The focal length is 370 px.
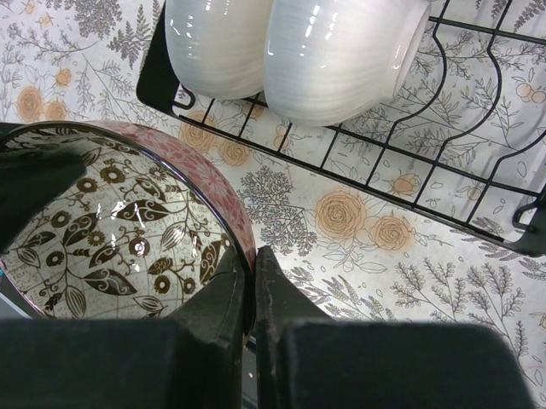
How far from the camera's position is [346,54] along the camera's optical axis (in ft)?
0.617

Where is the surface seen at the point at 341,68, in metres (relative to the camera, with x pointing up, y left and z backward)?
(0.070, -0.035, -0.192)

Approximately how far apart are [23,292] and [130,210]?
0.194ft

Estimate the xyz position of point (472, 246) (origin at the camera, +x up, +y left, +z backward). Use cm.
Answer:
(-3.1, -14.5, -27.6)

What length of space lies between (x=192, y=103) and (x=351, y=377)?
0.332 meters

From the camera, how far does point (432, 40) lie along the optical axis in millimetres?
279

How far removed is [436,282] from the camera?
28.4 centimetres

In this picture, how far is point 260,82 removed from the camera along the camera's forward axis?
0.243m

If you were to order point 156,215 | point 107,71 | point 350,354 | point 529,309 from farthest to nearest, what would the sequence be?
1. point 107,71
2. point 529,309
3. point 156,215
4. point 350,354

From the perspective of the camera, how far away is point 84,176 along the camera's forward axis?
0.164m

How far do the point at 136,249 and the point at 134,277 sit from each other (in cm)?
1.4

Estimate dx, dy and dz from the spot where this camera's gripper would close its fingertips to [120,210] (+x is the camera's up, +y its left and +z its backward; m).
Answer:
(0.017, 0.067, -0.031)

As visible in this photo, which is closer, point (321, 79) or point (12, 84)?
point (321, 79)

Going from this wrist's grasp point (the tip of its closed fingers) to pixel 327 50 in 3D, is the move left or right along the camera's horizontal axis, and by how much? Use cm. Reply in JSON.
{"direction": "right", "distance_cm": 3.6}

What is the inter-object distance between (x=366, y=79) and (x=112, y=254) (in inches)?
6.34

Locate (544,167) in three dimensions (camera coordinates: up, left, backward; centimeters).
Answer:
(2.5, -18.6, -26.2)

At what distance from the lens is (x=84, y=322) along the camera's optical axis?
0.107 feet

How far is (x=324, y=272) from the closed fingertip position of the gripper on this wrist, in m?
0.171

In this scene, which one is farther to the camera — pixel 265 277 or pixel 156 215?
pixel 156 215

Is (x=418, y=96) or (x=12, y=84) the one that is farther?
(x=12, y=84)

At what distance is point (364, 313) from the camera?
0.983 ft

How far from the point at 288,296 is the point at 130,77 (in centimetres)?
33.5

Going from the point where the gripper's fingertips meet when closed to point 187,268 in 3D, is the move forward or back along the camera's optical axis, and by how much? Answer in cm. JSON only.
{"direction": "forward", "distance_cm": 3.4}

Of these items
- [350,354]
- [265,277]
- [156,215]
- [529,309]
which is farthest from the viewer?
[529,309]

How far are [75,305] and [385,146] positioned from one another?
0.227 metres

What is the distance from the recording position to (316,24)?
0.181 metres

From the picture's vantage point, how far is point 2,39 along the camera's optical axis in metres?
0.404
